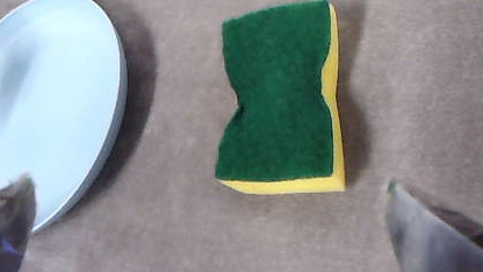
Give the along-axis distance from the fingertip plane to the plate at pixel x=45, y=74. 11.1 in from the fingertips.
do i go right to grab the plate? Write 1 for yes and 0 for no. 0
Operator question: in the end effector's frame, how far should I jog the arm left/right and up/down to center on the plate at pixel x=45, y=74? To line the gripper up with the plate at pixel x=45, y=74 in its own frame, it should move 5.2 in to the left and 2.7 in down.
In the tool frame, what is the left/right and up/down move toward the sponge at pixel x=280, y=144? Move 1.4 in to the right and 1.9 in down.
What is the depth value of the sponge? Depth: 10.4 in.
